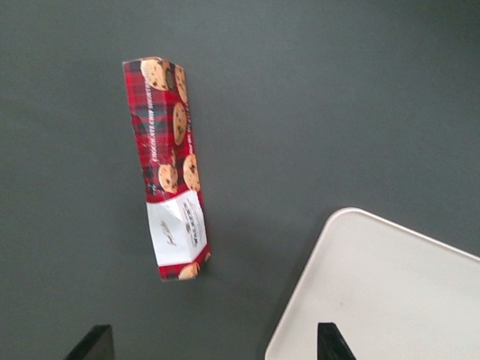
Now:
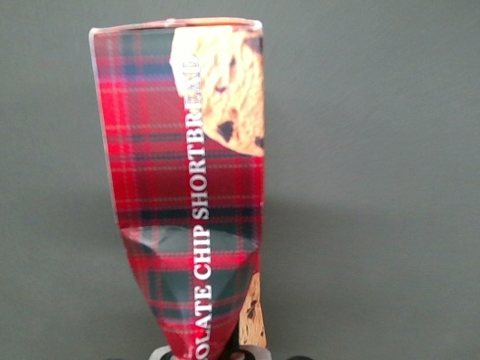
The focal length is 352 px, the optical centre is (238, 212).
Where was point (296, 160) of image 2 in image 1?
[220, 110]
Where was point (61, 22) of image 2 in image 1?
[135, 31]
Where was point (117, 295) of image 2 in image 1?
[132, 154]
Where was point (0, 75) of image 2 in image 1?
[106, 48]
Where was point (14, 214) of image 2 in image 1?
[97, 107]
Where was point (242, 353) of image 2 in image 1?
on the gripper
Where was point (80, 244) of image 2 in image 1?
[121, 127]
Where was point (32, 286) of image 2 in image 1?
[96, 141]
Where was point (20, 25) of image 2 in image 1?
[119, 30]
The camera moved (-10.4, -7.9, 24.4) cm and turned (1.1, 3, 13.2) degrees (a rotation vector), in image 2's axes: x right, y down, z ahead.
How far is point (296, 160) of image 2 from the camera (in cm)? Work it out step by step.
In image 1: (220, 110)
Lens distortion: small
Corrected for the turn = (220, 110) rotated by (-1.1, -3, -13.2) degrees = (180, 126)
Shift in x = 180 - 296 = -116 px
Pixels from centre = 180 - 238 = -58 px
Depth = (focal length * move right - pixels from centre * move ahead) / shift = (352 * (-10.4) - (-58) * 24.4) / (-116) = (-3660.8 - (-1415.2)) / (-116) = -2245.6 / (-116) = 19.4 cm
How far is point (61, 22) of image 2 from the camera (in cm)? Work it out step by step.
In image 1: (135, 31)
Lens distortion: small
Corrected for the turn = (135, 31) rotated by (-1.1, -3, -13.2) degrees = (77, 67)
Shift in y = 67 - 22 = 45 px
Pixels from centre = 67 - 212 = -145 px
Depth = (focal length * move down - pixels from centre * move ahead) / shift = (352 * (-7.9) - (-145) * 24.4) / 45 = (-2780.8 - (-3538)) / 45 = 757.2 / 45 = 16.8 cm
